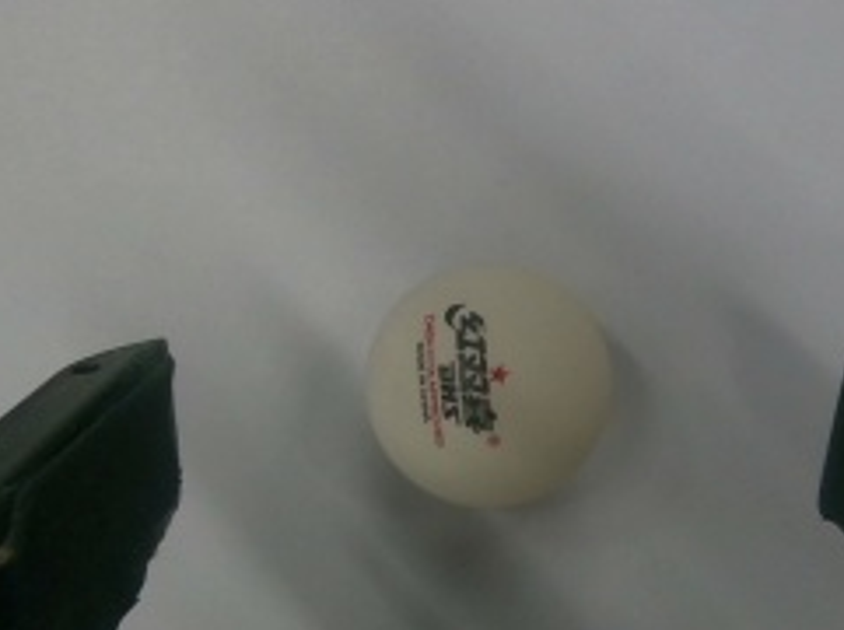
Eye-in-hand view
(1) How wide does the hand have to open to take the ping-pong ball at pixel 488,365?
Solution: 1.5 in
